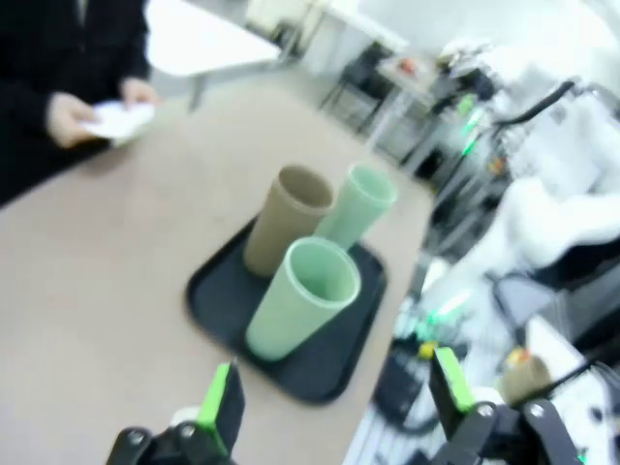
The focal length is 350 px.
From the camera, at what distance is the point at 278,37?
3.607 metres

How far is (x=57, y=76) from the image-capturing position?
45.2 cm

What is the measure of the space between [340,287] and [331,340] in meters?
0.151

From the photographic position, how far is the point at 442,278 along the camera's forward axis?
0.915 m

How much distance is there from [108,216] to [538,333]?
1.216m

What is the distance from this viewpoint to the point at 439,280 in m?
0.924

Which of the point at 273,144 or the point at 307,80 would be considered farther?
the point at 307,80

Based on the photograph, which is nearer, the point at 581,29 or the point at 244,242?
the point at 244,242

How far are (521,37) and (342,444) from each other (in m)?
4.694

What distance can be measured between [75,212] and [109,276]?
0.411 ft

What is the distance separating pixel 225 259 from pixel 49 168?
1.439 feet

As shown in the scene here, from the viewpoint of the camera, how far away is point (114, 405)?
31.8 cm

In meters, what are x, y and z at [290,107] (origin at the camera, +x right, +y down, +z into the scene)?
(-0.057, -0.367, 0.948)

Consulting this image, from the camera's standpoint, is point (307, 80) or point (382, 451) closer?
point (382, 451)

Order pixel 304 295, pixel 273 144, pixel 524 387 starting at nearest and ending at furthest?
1. pixel 304 295
2. pixel 524 387
3. pixel 273 144

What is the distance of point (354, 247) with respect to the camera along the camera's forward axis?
0.679 m

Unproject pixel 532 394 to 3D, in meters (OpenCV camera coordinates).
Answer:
(0.411, 0.291, 0.517)

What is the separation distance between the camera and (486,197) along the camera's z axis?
2.256 m

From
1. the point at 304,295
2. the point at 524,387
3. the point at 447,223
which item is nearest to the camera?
the point at 304,295

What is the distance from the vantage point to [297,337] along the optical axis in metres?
0.395

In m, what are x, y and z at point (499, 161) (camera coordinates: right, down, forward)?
(1.244, -0.502, 2.059)

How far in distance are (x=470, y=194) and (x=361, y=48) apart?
195.5 centimetres

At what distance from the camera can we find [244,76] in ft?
9.962
